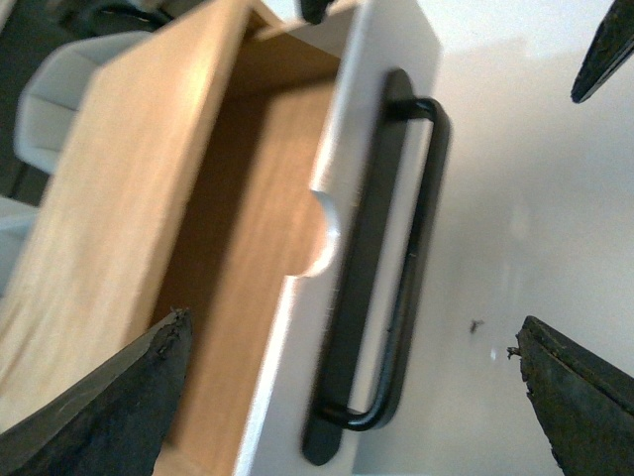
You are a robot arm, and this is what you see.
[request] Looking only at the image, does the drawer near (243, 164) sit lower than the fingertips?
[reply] No
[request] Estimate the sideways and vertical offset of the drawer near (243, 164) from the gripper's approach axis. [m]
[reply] Left by 0.07 meters, down by 0.04 meters
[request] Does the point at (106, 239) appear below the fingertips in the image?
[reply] No
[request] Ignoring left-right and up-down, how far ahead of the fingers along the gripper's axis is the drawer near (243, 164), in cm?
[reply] 25 centimeters
